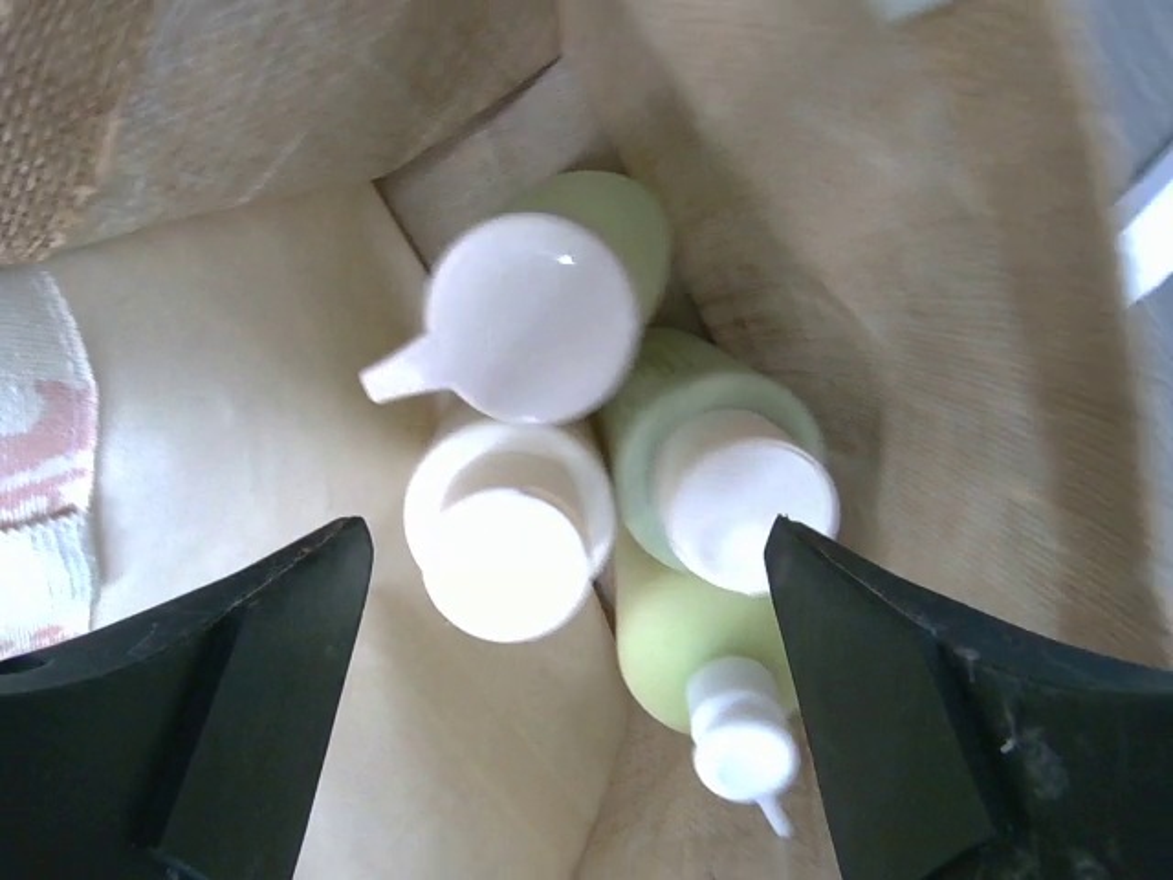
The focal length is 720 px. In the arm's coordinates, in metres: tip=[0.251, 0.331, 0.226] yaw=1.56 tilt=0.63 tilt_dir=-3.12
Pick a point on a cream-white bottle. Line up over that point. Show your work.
Cream-white bottle: at (506, 503)
Going straight down, the gripper lands at: (576, 452)
Gap right in the image ≈ -0.019 m
Gap up in the image ≈ -0.008 m
Image right, in the arm's axes = (cos(yaw), sin(yaw)) = (cos(1.56), sin(1.56)) = (0.011, 1.000)
Image up, in the arm's axes = (-sin(yaw), cos(yaw)) = (-1.000, 0.011)
Move = gap right · image right + gap up · image up = -0.019 · (0.011, 1.000) + (-0.008) · (-1.000, 0.011) = (0.008, -0.019) m
New position = tip + move = (0.251, 0.331) + (0.008, -0.019) = (0.259, 0.312) m
Length of the move = √(0.008² + (-0.019)²) = 0.021 m
Lined up to begin with (within 0.02 m)? 0.021 ≥ 0.02, so no
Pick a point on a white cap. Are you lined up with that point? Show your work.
White cap: at (730, 472)
Going straight down, the gripper lands at: (576, 452)
Gap right in the image ≈ 0.043 m
Gap up in the image ≈ -0.002 m
Image right, in the arm's axes = (cos(yaw), sin(yaw)) = (cos(1.56), sin(1.56)) = (0.011, 1.000)
Image up, in the arm's axes = (-sin(yaw), cos(yaw)) = (-1.000, 0.011)
Move = gap right · image right + gap up · image up = 0.043 · (0.011, 1.000) + (-0.002) · (-1.000, 0.011) = (0.002, 0.043) m
New position = tip + move = (0.251, 0.331) + (0.002, 0.043) = (0.253, 0.374) m
Length of the move = √(0.002² + 0.043²) = 0.043 m
Lined up (within 0.02 m)? 0.043 ≥ 0.02, so no
